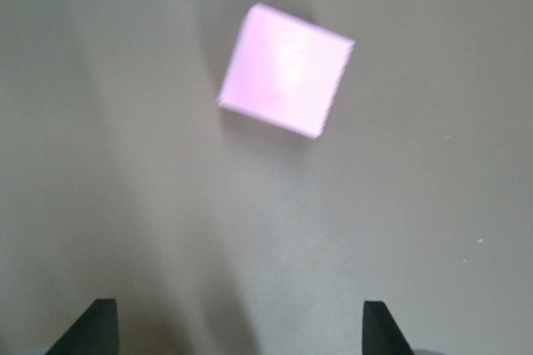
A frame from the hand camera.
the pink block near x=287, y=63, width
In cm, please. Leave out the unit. 6.5
